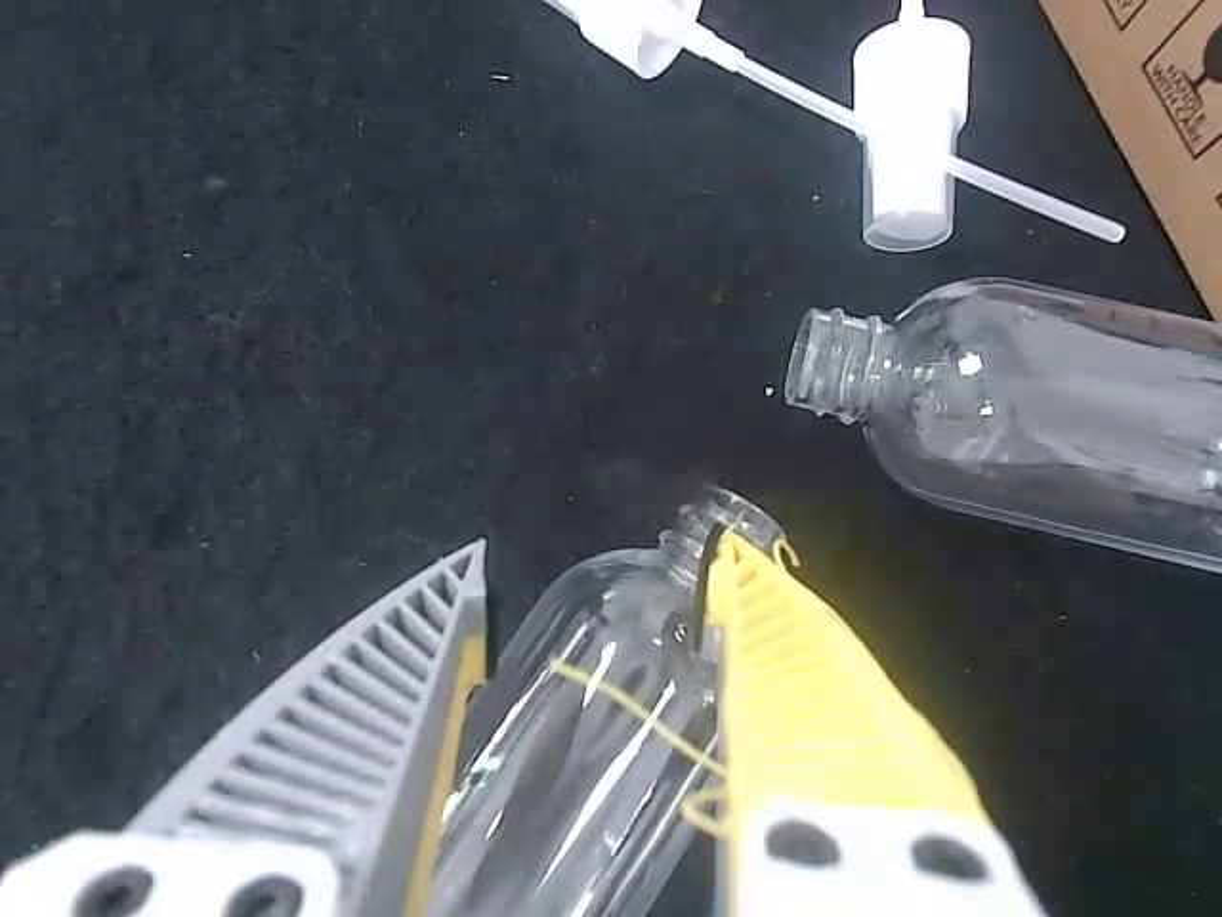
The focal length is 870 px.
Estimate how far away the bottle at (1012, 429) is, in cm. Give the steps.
Real size ≈ 3.9 cm
Opposite edges: (993, 519), (1044, 290)
Apparent size = √((1044 - 993)² + (519 - 290)²) = 235 px
Distance from the camera = focal length × real size / apparent size = 870 × 3.9 / 235 = 14.4 cm
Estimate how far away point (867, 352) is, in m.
0.156
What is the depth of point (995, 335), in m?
0.145
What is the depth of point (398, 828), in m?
0.083
